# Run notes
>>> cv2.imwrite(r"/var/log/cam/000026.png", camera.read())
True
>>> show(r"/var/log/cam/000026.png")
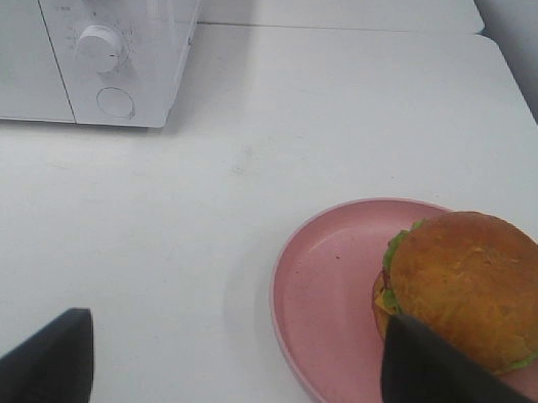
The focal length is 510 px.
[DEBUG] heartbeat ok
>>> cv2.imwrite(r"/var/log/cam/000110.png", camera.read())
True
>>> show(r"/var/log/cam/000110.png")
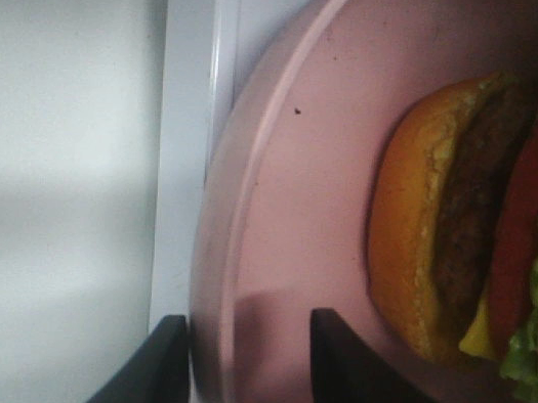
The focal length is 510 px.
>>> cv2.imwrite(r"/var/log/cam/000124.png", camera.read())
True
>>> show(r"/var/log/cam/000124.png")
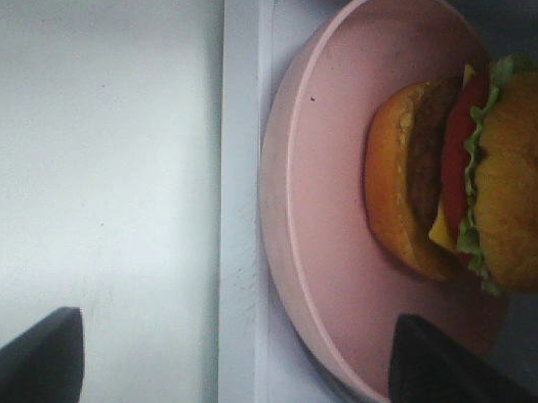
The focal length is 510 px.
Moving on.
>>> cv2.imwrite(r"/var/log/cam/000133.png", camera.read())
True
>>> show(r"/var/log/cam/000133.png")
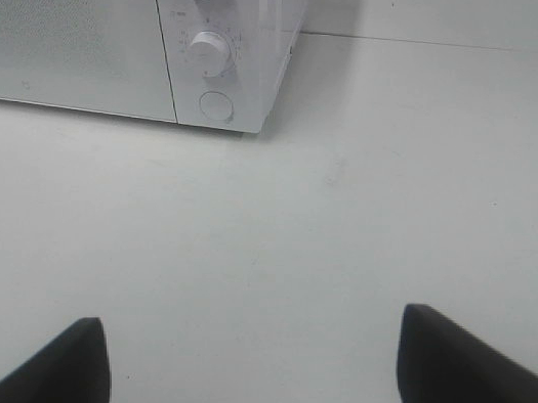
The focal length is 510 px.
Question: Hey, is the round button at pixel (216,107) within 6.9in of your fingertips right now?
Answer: No.

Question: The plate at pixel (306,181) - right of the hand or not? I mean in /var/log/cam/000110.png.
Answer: Yes.

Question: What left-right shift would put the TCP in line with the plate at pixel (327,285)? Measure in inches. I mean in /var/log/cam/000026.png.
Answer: 2.8in right.

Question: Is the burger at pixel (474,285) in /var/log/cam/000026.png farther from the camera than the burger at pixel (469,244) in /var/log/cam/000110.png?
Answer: Yes.

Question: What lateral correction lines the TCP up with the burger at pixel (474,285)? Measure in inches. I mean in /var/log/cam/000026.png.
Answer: 5.2in right.

